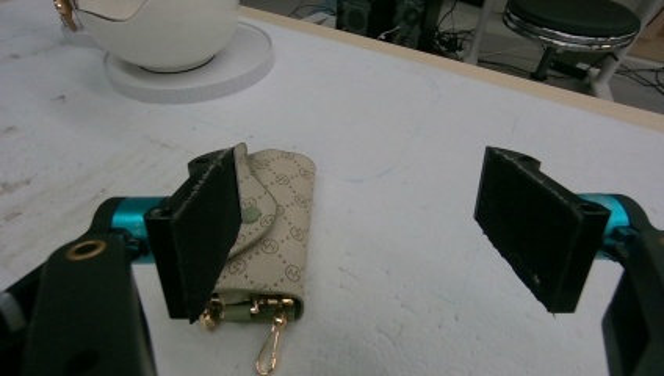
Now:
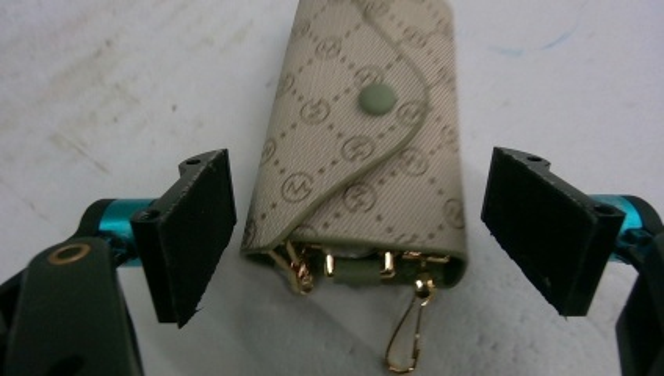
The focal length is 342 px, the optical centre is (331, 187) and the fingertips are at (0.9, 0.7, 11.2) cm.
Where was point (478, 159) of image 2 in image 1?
[328, 245]
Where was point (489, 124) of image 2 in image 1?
[338, 224]
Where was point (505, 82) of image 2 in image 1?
[350, 199]
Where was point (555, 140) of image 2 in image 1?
[376, 231]
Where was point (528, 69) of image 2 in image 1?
[365, 190]
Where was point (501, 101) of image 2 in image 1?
[346, 210]
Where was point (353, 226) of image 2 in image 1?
[232, 282]
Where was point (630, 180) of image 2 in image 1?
[420, 253]
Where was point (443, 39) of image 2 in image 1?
[301, 179]
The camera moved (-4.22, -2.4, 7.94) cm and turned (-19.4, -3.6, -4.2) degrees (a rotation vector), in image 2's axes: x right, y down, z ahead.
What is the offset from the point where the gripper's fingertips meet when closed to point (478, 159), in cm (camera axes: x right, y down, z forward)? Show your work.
In image 1: (328, 245)
Lens distortion: small
With the camera's turn undone = (328, 245) rotated by (19.4, 3.6, 4.2) degrees = (350, 129)
Shift in x = 350 - 478 = -128 px
Pixels from centre = 350 - 331 = 19 px
Depth = (focal length * move right - pixels from centre * move ahead) / shift = (342 * (-4.22) - 19 * 7.94) / (-128) = (-1443.24 - 150.86) / (-128) = -1594.1 / (-128) = 12.5 cm
Right of the camera = (x - centre x) * depth / focal length = (478 - 331) * 12.5 / 342 = 5.4 cm
Down from the camera = (y - centre y) * depth / focal length = (159 - 187) * 12.5 / 342 = -1.0 cm
Offset = (right, down, depth) - fingertips = (5.4, -1.0, 12.5) - (0.9, 0.7, 11.2) = (4.5, -1.7, 1.3) cm
Would the fingertips close on that exact spot? no
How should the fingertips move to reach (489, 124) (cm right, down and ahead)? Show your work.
In image 1: (338, 224)
Lens distortion: small
With the camera's turn undone = (338, 224) rotated by (19.4, 3.6, 4.2) degrees = (362, 108)
Shift in x = 362 - 489 = -127 px
Pixels from centre = 362 - 331 = 31 px
Depth = (focal length * move right - pixels from centre * move ahead) / shift = (342 * (-4.22) - 31 * 7.94) / (-127) = (-1443.24 - 246.14) / (-127) = -1689.38 / (-127) = 13.3 cm
Right of the camera = (x - centre x) * depth / focal length = (489 - 331) * 13.3 / 342 = 6.1 cm
Down from the camera = (y - centre y) * depth / focal length = (124 - 187) * 13.3 / 342 = -2.5 cm
Offset = (right, down, depth) - fingertips = (6.1, -2.5, 13.3) - (0.9, 0.7, 11.2) = (5.2, -3.2, 2.1) cm
Would the fingertips close on that exact spot? no
